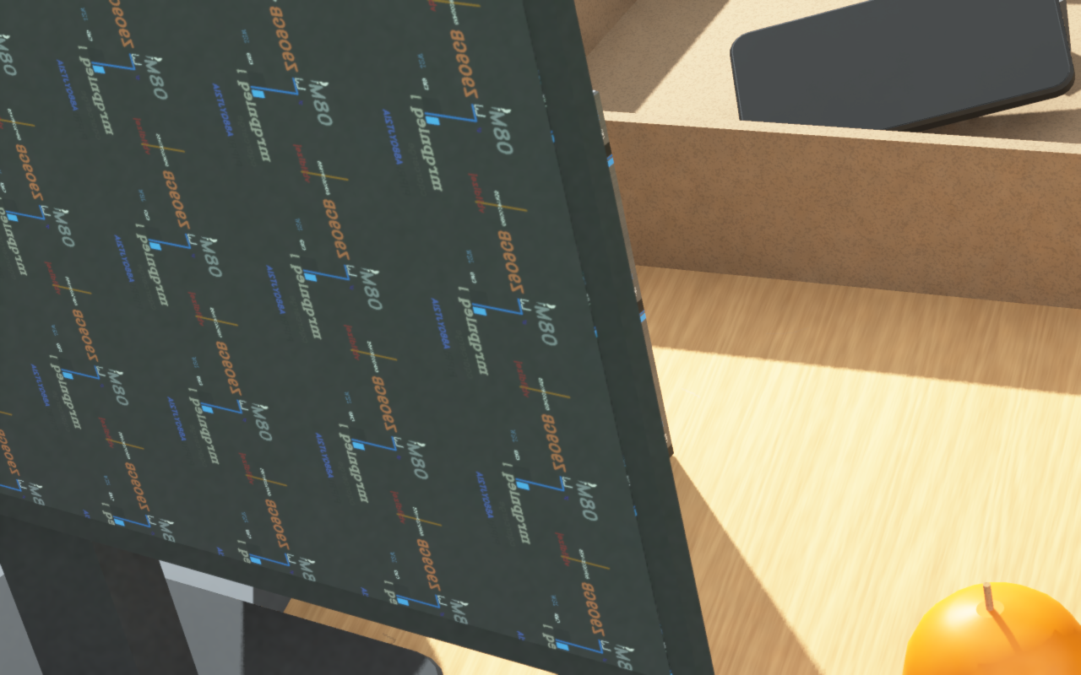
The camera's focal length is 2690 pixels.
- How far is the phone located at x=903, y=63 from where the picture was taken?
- 124.3 centimetres
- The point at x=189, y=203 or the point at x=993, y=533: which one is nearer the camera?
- the point at x=189, y=203
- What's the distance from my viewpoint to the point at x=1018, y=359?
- 108.9 centimetres
